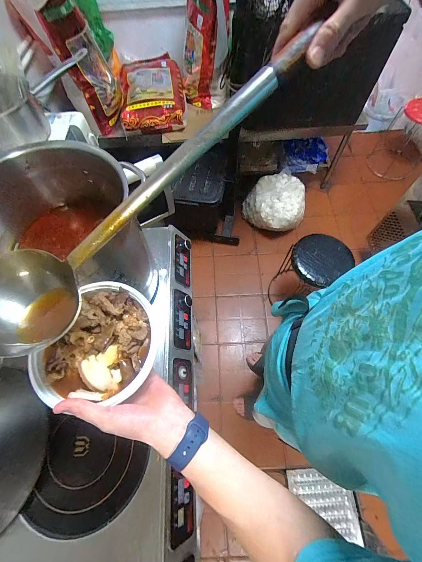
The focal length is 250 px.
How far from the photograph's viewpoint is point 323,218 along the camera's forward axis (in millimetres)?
2091

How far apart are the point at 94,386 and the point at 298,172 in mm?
1954

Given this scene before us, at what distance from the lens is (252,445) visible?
3.999 feet

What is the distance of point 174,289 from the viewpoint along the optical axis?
674 millimetres

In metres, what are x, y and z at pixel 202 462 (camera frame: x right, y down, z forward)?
(-0.009, 0.207, 0.285)

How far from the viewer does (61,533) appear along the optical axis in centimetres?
46.4

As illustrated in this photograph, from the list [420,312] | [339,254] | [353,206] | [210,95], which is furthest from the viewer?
[353,206]

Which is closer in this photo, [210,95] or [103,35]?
[103,35]

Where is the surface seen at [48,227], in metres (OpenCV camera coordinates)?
(-0.354, -0.117, 0.544)

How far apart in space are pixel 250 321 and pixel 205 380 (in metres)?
0.424

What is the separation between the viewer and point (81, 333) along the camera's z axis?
32.8cm

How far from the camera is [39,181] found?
0.495 meters

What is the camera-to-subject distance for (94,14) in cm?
109.9

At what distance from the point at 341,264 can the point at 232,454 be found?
1046 millimetres

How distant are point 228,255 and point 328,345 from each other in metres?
1.407

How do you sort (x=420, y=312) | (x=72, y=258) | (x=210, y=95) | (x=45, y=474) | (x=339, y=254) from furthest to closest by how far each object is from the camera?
(x=210, y=95) → (x=339, y=254) → (x=45, y=474) → (x=72, y=258) → (x=420, y=312)

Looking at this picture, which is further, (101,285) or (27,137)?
(27,137)

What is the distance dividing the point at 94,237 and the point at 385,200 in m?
2.401

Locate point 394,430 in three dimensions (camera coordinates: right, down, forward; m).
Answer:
(0.136, 0.111, 0.185)

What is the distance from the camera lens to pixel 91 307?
1.119ft

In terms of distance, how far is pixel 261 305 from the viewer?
1.531 m

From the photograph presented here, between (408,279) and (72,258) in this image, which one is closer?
(408,279)

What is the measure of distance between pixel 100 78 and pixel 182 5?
48.8cm
